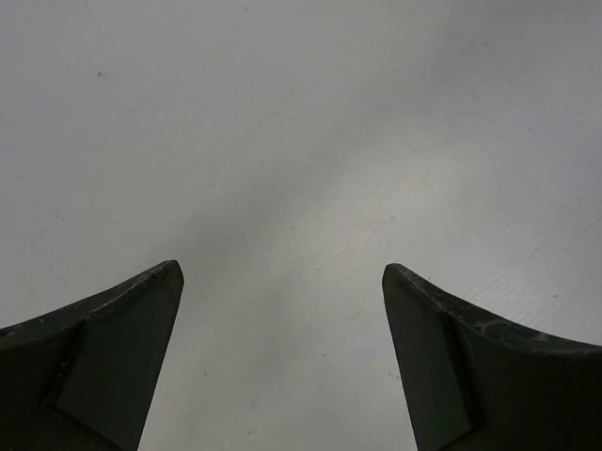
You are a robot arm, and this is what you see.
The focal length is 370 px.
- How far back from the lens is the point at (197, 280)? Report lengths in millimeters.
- 301 mm
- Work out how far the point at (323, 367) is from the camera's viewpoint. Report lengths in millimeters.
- 275 mm
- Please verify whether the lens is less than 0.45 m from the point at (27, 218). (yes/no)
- yes
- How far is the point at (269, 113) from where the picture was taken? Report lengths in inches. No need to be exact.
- 12 in
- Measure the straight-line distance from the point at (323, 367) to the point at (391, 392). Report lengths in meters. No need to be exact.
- 0.05 m
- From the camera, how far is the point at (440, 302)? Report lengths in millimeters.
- 99 mm
